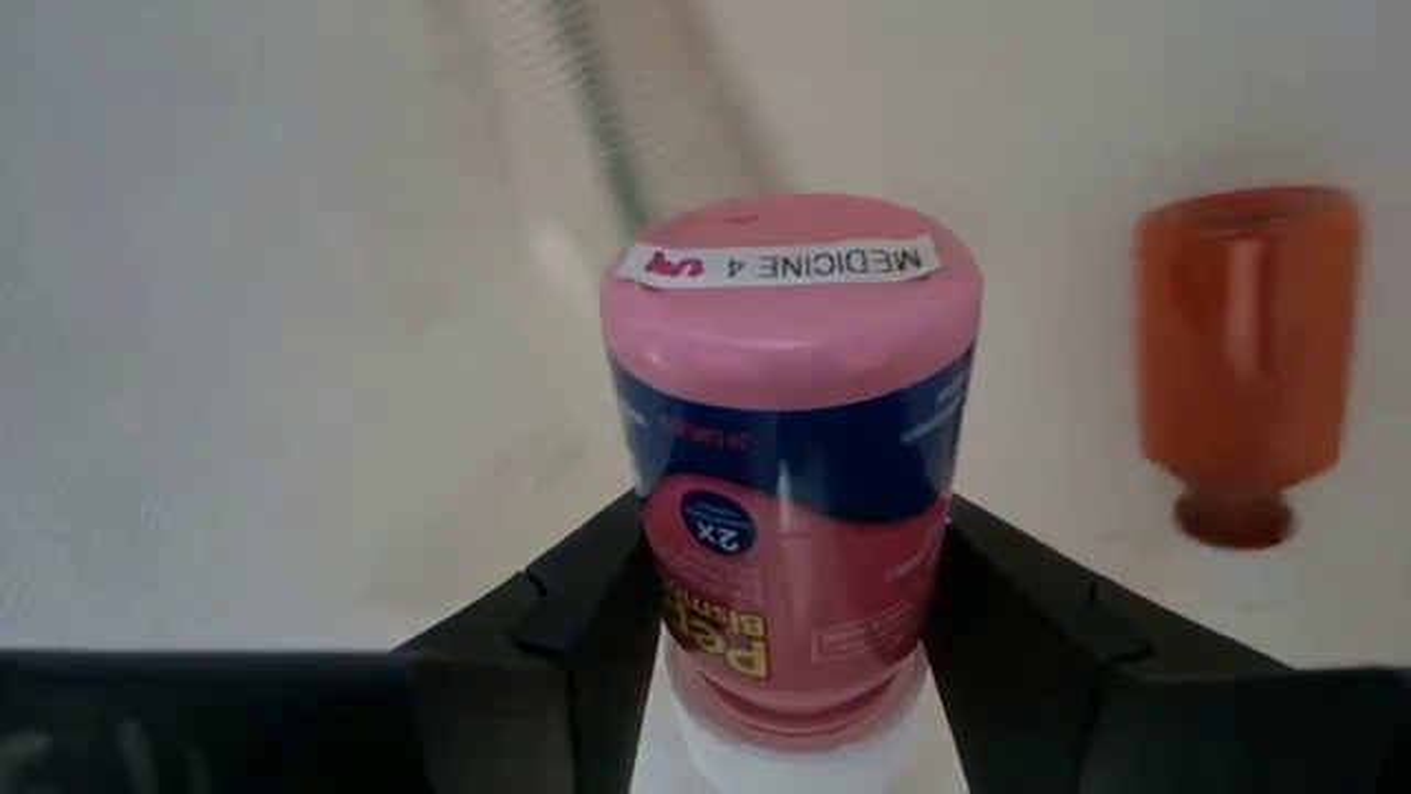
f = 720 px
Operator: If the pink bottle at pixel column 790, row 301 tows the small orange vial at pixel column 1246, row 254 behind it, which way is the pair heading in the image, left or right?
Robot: left
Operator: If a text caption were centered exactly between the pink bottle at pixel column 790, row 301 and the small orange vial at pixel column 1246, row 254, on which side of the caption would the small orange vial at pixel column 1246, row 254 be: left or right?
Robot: right
